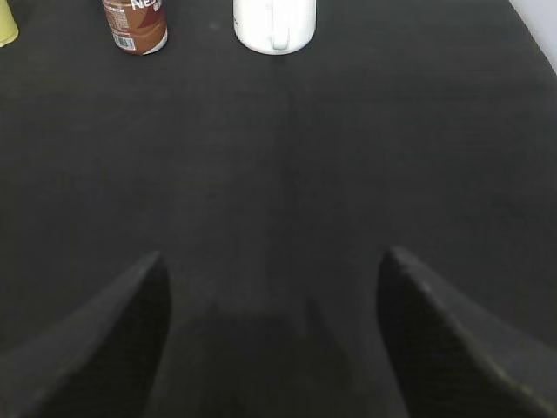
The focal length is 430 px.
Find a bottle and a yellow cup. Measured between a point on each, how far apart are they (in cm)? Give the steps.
Bottle: pixel (136, 21), depth ≈ 41.7 cm
Yellow cup: pixel (9, 28), depth ≈ 44.4 cm
Offset in the image plane ≈ 14.1 cm
Depth offset = 44.4 − 41.7 = 2.7 cm
Distance = √(offset in the image plane² + depth offset²) = √(14.1² + 2.7²) = 14.4 cm
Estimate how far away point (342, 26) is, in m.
0.454
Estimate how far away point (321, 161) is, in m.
0.345
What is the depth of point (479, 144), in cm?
35.4
